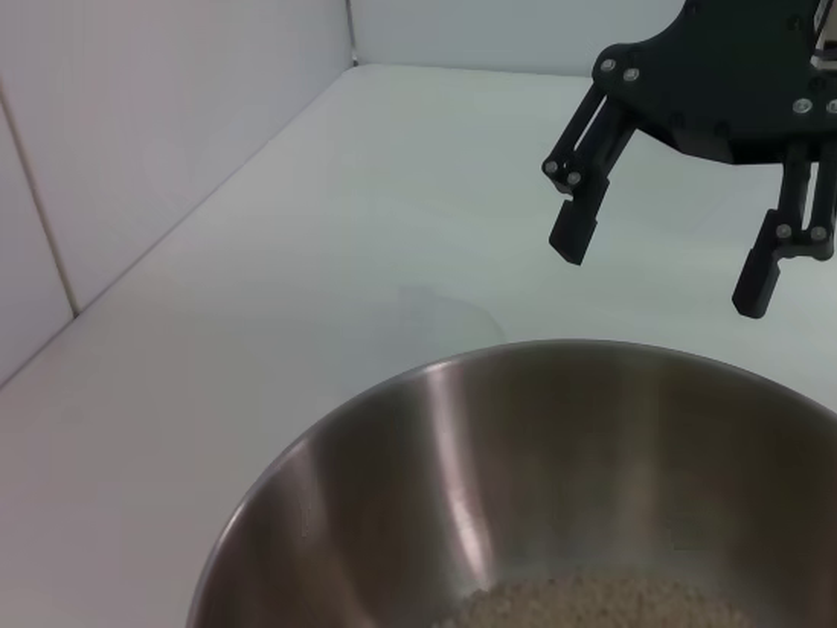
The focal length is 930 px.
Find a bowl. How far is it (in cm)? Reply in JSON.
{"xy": [526, 461], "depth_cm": 36.3}
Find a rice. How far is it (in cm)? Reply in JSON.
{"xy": [581, 601], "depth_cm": 35.3}
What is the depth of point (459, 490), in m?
0.356
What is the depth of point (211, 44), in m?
0.624
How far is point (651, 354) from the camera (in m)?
0.352
